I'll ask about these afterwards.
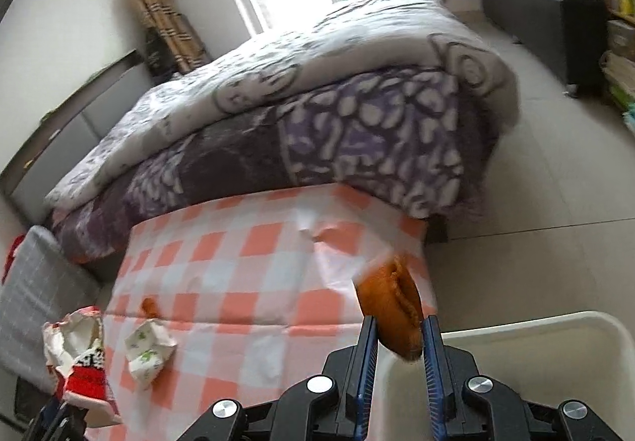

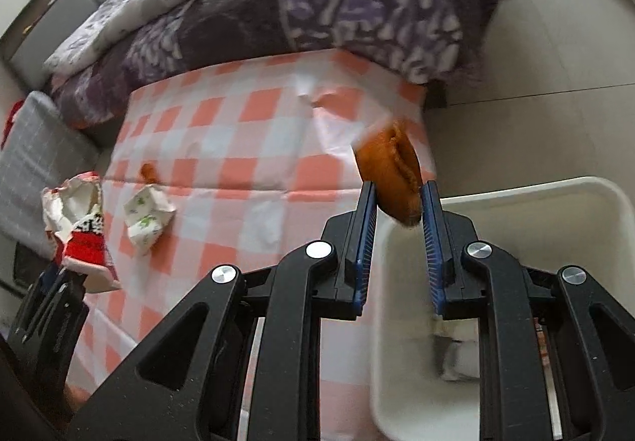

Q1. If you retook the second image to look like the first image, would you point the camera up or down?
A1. up

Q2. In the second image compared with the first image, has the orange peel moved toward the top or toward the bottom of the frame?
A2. toward the top

